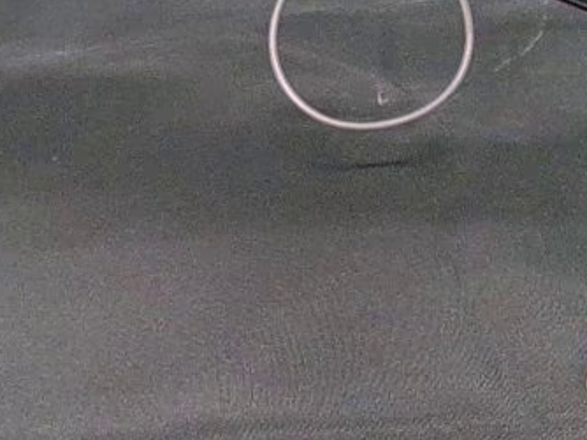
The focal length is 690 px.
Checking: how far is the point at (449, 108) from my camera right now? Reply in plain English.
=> Along the camera's viewing axis, the point at (449, 108) is 35.1 cm out.
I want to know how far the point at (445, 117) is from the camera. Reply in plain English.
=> The depth of the point at (445, 117) is 34.7 cm.
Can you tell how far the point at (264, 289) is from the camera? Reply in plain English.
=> The estimated depth of the point at (264, 289) from the camera is 26.8 cm.
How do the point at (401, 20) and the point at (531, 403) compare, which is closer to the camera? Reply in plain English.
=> Of the point at (401, 20) and the point at (531, 403), the camera is closer to the point at (531, 403).
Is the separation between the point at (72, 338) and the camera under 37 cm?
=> yep
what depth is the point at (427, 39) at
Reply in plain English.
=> As far as I can tell, the point at (427, 39) is 39.5 cm from the camera.
